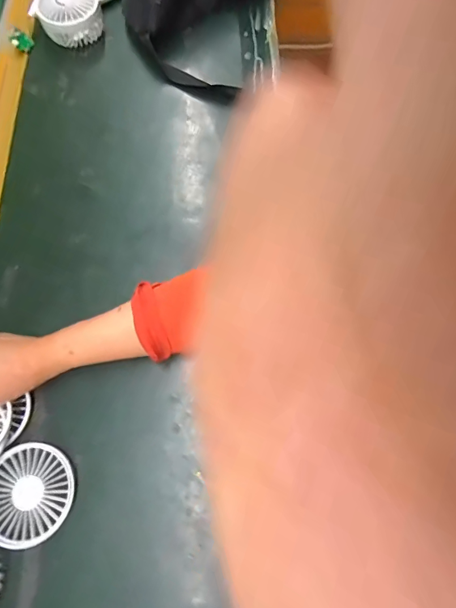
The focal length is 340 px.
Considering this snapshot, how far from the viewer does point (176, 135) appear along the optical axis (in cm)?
47.2

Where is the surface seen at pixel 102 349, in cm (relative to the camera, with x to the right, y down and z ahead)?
(-12.3, 4.5, 33.7)

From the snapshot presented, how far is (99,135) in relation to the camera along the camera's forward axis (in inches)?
18.12

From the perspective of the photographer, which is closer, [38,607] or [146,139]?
[38,607]

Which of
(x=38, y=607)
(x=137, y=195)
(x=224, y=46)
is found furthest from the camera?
(x=224, y=46)

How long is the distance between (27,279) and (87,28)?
1.192 ft

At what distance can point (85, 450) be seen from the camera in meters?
0.36

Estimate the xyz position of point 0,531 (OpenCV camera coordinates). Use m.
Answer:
(-0.217, 0.216, 0.328)

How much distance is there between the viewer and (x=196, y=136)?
0.47 meters

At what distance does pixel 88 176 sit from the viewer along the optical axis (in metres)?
0.44

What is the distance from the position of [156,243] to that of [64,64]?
0.32 metres

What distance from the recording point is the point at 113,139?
18.17 inches

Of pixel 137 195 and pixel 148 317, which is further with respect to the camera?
pixel 137 195

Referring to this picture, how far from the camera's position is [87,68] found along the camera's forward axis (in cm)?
49.1

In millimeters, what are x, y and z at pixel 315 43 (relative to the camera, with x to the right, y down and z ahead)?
(164, -488, 634)

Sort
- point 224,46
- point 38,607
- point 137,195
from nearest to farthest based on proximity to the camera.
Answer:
point 38,607
point 137,195
point 224,46

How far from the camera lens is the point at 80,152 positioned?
17.64 inches

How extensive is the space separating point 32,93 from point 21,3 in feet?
0.57

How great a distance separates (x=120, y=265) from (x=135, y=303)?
3.86 inches

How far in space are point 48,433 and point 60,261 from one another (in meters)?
0.20

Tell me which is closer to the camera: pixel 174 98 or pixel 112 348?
pixel 112 348

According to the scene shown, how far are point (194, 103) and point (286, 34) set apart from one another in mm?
300

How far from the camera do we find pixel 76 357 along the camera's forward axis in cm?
33.4
